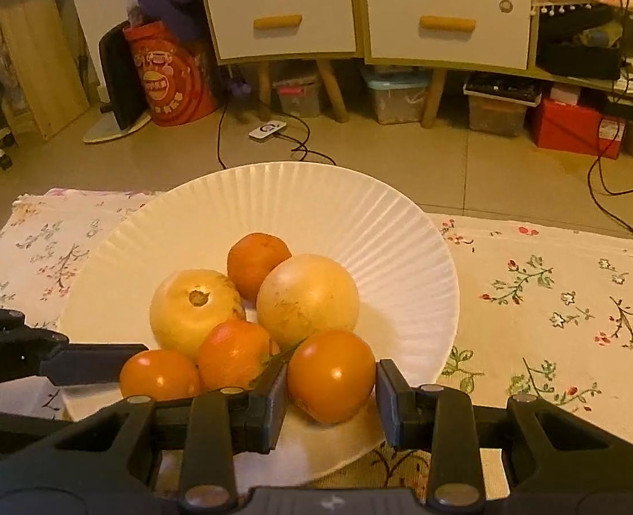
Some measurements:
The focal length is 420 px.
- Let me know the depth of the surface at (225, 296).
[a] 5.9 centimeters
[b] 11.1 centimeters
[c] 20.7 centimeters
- [c]
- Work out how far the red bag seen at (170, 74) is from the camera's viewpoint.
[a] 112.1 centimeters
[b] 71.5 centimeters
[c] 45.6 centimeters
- [a]
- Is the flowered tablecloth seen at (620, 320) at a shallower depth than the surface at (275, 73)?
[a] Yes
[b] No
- [a]
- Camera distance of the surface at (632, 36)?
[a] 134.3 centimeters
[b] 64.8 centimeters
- [b]
